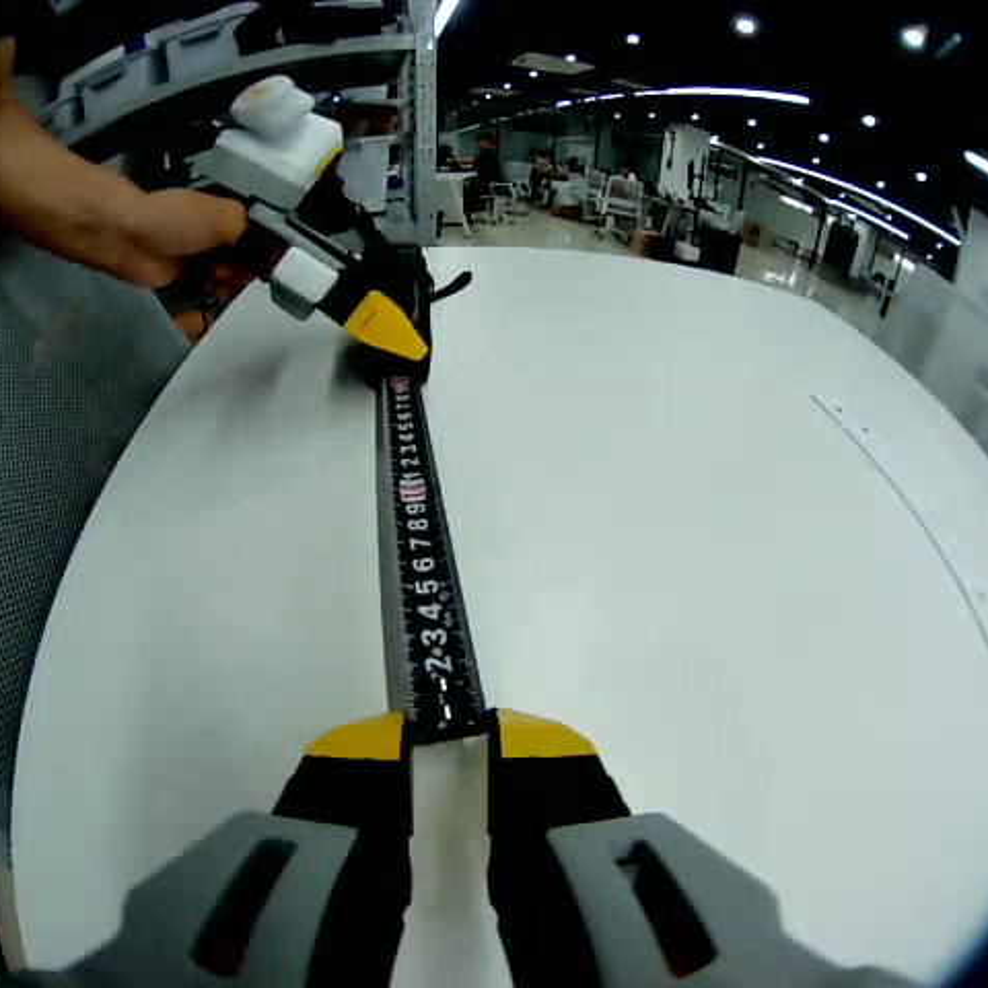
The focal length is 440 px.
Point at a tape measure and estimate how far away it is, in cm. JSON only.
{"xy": [443, 690], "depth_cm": 12.2}
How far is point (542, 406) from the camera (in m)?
0.26
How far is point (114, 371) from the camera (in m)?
0.26
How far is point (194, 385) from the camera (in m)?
0.29
